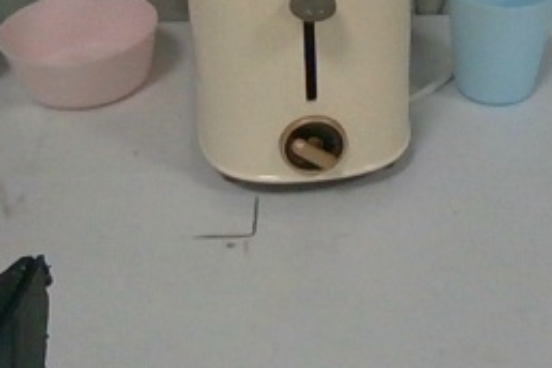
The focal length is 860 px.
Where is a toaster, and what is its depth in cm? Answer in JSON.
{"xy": [298, 1], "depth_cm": 44.0}
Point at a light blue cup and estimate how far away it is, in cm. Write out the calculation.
Position in the image: (501, 1)
Endpoints: (452, 33), (548, 33)
Size in the image = 548 − 452 = 96 px
Real size ≈ 6.4 cm
Depth = focal length × real size / size in the image = 860 × 6.4 / 96 = 57.3 cm
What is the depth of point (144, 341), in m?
0.42
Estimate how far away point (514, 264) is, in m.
0.47
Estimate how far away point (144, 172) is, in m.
0.55
